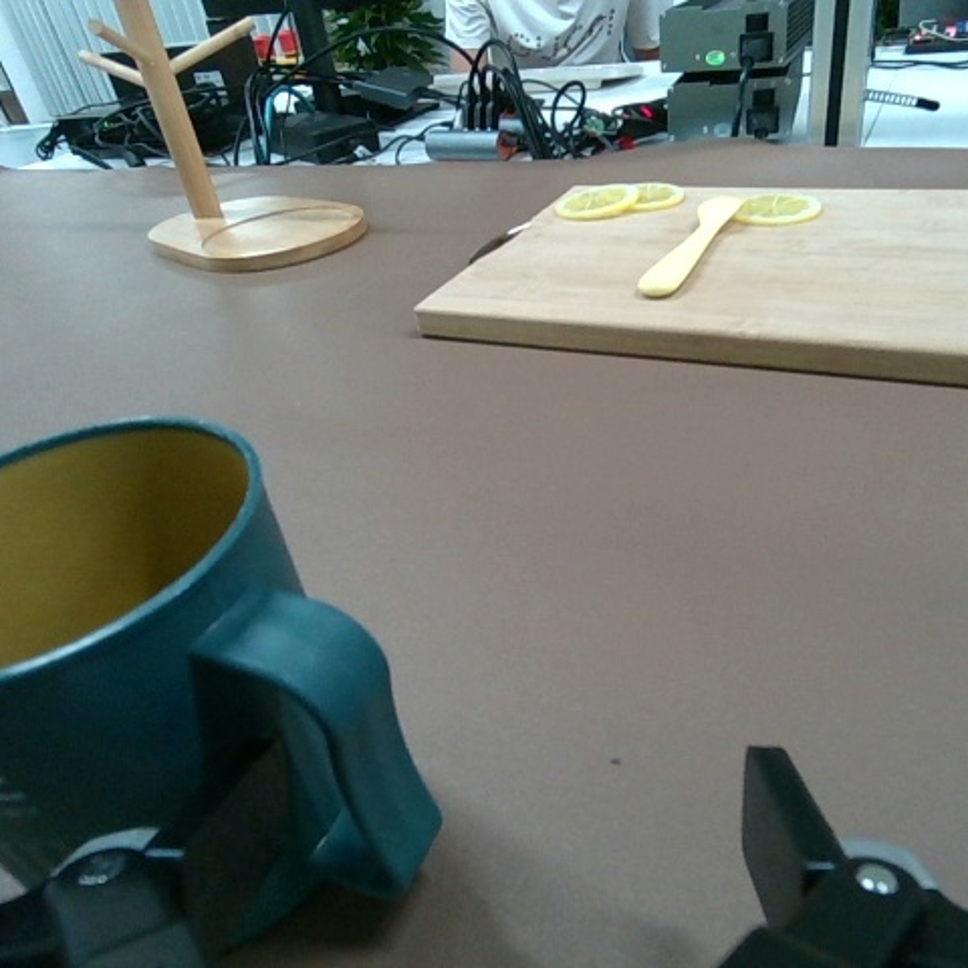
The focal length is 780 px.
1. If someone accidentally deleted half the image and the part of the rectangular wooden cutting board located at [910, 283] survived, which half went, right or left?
left
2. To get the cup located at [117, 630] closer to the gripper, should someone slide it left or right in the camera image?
right
